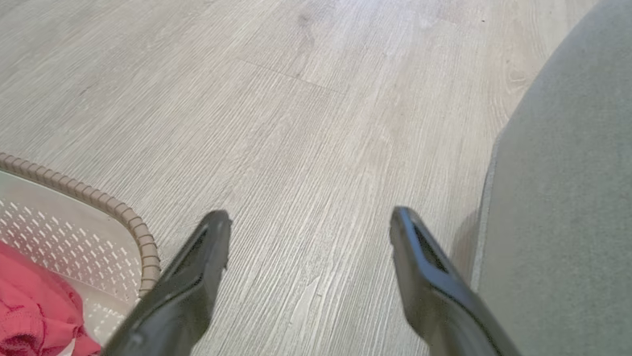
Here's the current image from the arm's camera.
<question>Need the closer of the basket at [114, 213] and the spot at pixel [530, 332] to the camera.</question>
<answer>spot at pixel [530, 332]</answer>
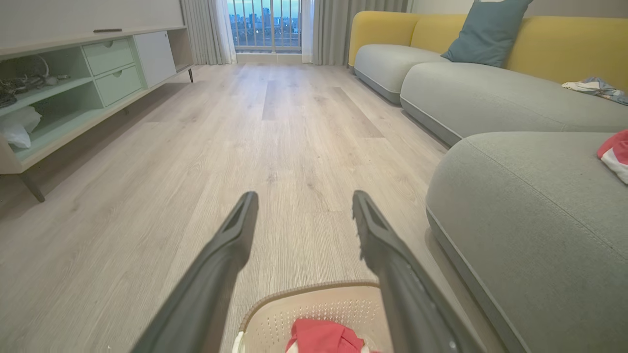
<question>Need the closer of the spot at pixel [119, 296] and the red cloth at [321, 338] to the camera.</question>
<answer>red cloth at [321, 338]</answer>
